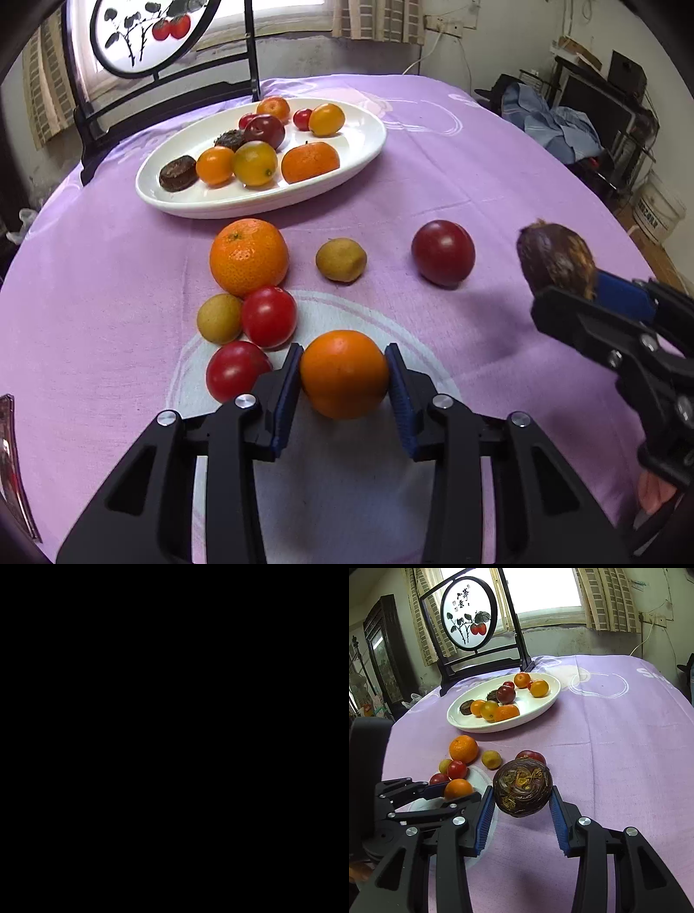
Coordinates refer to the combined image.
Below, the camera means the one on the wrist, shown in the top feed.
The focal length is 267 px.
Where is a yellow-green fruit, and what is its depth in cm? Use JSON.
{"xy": [342, 261], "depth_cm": 14.5}
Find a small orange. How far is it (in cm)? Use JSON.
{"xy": [345, 373], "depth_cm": 9.6}
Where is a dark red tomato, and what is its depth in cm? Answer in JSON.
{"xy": [442, 252], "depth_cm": 14.0}
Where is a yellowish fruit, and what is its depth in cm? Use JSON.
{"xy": [219, 317], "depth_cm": 12.3}
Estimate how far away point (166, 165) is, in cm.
20.1
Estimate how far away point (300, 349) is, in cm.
11.1
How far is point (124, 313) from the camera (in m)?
0.14
